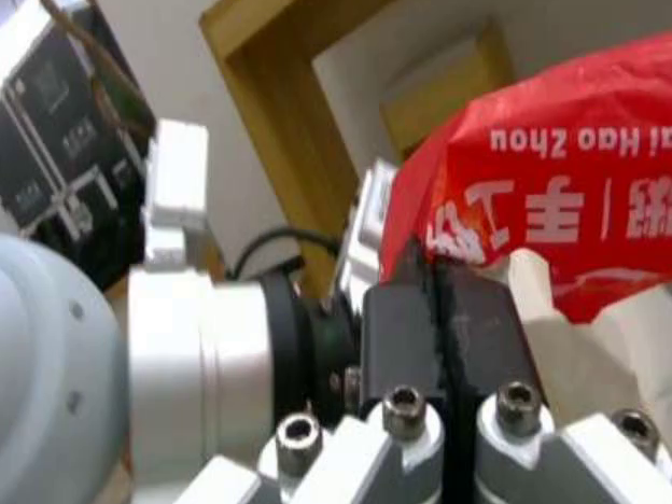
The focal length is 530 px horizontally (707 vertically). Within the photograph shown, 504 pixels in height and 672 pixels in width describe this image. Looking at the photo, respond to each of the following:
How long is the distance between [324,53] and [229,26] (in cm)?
45.5

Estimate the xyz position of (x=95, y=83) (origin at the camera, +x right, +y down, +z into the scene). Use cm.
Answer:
(-131.9, -69.7, 303.5)

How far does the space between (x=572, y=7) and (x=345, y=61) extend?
0.742m

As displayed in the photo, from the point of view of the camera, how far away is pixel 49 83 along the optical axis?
3216 millimetres

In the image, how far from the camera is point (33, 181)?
3608mm

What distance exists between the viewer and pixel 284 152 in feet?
5.323

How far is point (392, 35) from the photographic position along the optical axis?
1691 mm

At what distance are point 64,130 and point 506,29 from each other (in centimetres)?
278.6

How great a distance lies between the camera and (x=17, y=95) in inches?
133.60

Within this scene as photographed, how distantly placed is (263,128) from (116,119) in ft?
5.975

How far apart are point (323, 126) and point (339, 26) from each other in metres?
0.250

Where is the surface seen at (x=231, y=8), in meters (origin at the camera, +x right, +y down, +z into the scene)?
(-0.273, -0.484, 1.431)

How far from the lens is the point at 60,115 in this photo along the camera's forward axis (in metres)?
3.272

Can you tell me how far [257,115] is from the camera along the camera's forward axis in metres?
1.567

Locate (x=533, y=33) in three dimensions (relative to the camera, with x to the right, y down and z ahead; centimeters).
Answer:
(56.5, -46.6, 146.2)

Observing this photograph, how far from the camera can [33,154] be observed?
3501 millimetres

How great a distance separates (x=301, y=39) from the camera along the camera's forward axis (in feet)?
5.823
